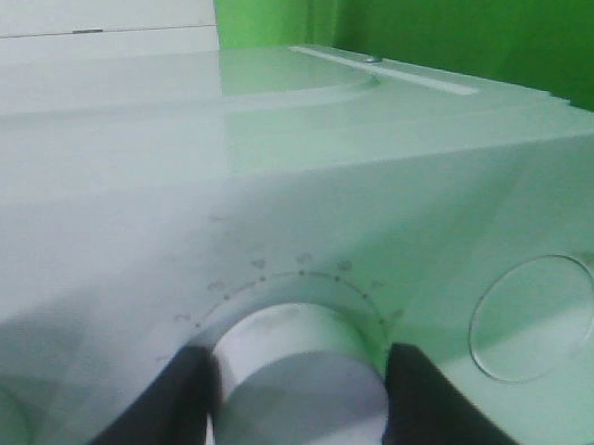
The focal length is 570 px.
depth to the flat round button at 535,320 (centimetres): 13.2
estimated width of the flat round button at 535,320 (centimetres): 3.3
